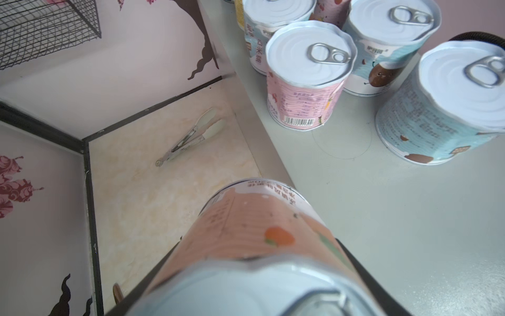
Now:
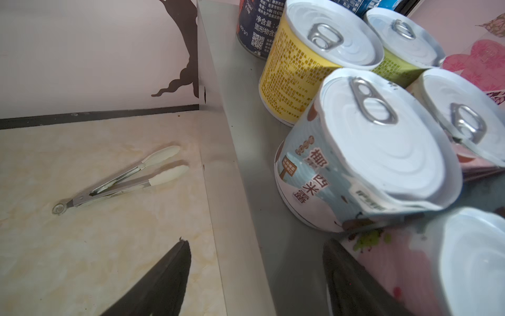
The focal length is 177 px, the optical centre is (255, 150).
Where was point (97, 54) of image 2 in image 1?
[148, 59]
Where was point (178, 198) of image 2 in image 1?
[225, 143]
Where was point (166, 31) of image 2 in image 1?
[183, 22]
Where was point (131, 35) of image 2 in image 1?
[162, 36]
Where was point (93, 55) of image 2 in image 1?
[146, 61]
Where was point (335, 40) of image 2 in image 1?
out of view
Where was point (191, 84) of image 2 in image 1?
[212, 60]
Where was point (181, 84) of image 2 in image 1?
[205, 62]
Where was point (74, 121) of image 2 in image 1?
[148, 113]
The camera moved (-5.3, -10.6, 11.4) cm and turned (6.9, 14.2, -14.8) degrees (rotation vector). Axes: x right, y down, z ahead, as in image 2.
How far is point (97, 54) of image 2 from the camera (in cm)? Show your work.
Match in image 1: (148, 59)
Lens distortion: small, but non-square pixels can throw off triangulation
Depth ≈ 38.8 cm
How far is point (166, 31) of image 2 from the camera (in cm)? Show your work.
Match in image 1: (183, 22)
Lens distortion: small, but non-square pixels can throw off triangulation
Depth ≈ 40.5 cm
